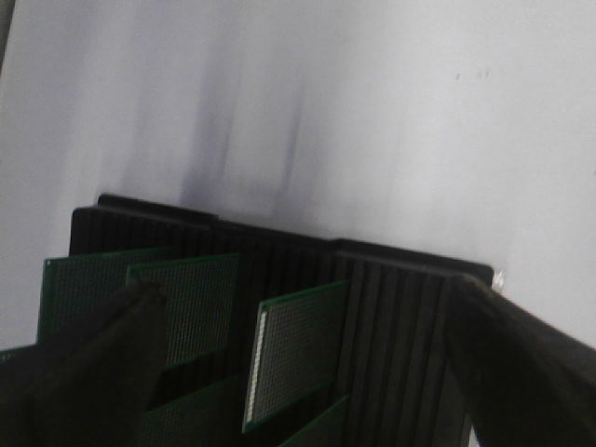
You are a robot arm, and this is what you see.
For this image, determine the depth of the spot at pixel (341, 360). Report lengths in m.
0.259 metres
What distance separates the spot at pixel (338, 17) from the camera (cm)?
30.2 centimetres
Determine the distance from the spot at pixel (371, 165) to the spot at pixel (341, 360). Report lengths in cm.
12.0 centimetres
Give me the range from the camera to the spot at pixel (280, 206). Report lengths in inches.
11.9 inches
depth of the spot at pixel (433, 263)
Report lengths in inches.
10.9 inches
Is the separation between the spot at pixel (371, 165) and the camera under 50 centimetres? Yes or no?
yes
